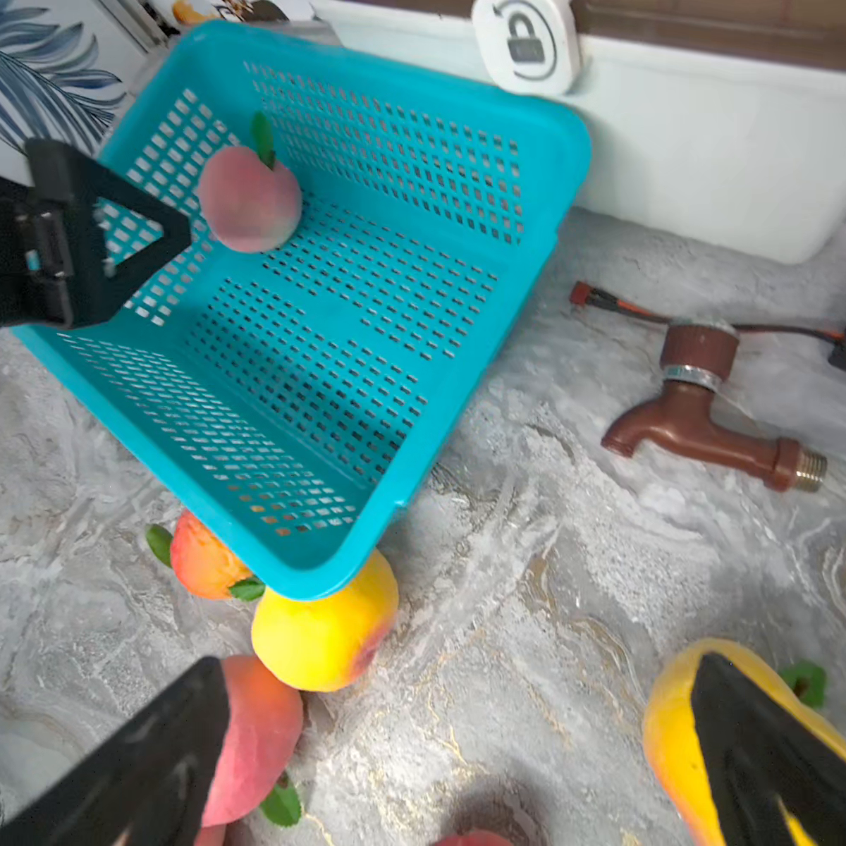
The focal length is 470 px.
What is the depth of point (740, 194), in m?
0.25
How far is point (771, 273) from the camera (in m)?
0.29
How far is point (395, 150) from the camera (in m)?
0.33
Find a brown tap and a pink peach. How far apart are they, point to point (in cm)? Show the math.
Brown tap: at (709, 426), depth: about 25.9 cm
Pink peach: at (248, 197), depth: about 37.1 cm
Offset in the image plane: about 34.4 cm
Depth offset = 37.1 - 25.9 = 11.2 cm
Distance = sqrt(offset in the image plane^2 + depth offset^2) = sqrt(34.4^2 + 11.2^2) = 36.2 cm
